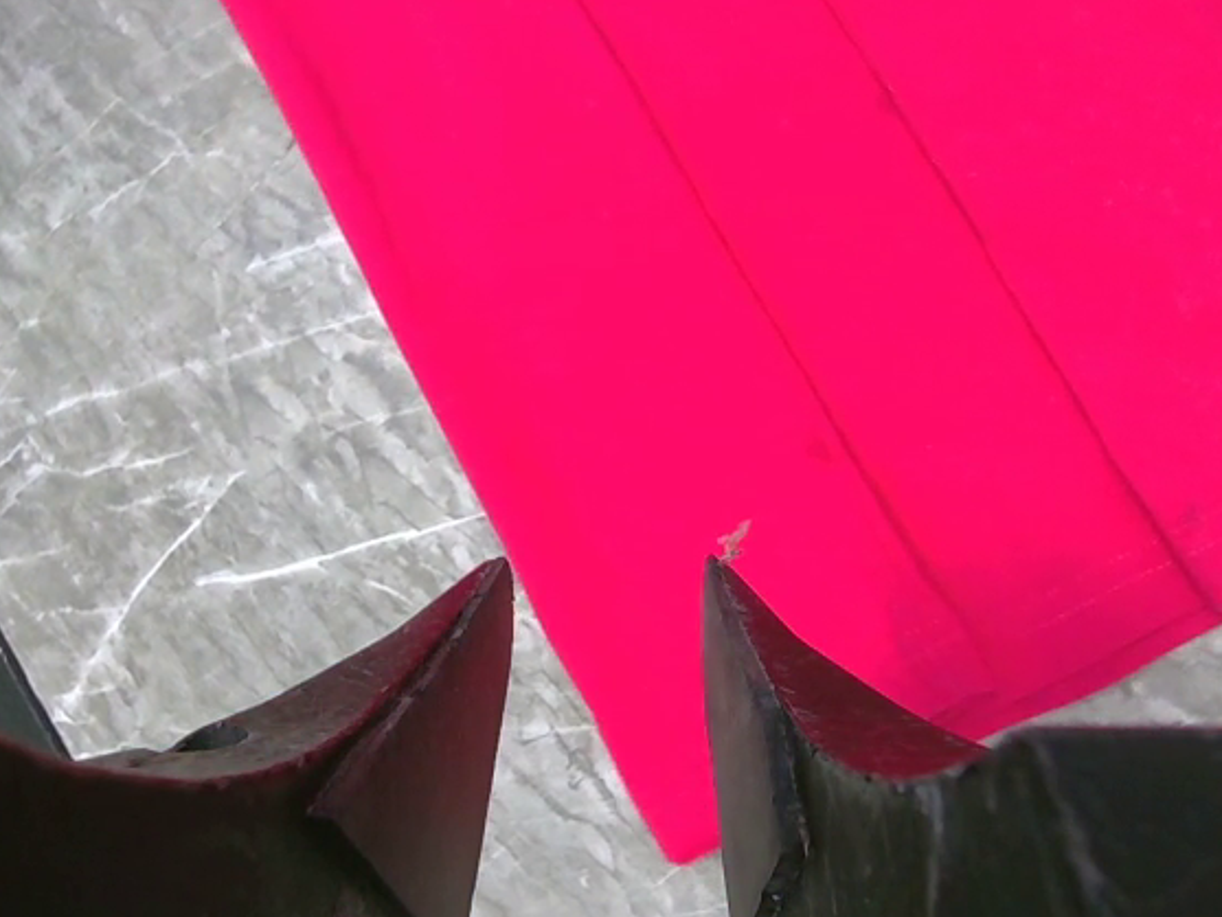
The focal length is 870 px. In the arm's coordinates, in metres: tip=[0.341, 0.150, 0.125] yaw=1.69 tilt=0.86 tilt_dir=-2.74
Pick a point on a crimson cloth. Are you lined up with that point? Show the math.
Crimson cloth: pixel (907, 262)
Spot straight below the gripper: (733, 519)
Offset right in the image ≈ 0.047 m
Offset up in the image ≈ 0.072 m
Image right, in the arm's axes = (cos(yaw), sin(yaw)) = (cos(1.69), sin(1.69)) = (-0.119, 0.993)
Image up, in the arm's axes = (-sin(yaw), cos(yaw)) = (-0.993, -0.119)
Move = offset right * image right + offset up * image up = 0.047 * (-0.119, 0.993) + 0.072 * (-0.993, -0.119) = (-0.077, 0.038) m
Goal = tip + move = (0.341, 0.150) + (-0.077, 0.038) = (0.264, 0.188) m
Distance to move = sqrt((-0.077)^2 + 0.038^2) = 0.086 m
Lined up (within 0.02 m)? 0.086 >= 0.02, so no
